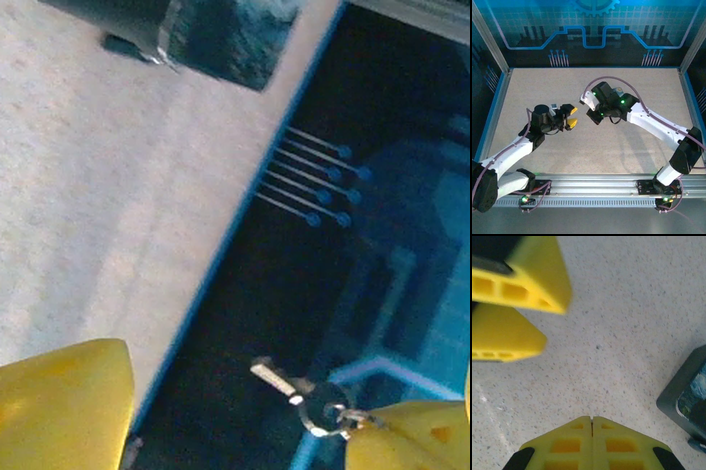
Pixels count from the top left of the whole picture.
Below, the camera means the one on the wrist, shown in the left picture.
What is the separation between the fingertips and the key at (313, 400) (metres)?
0.063 metres.
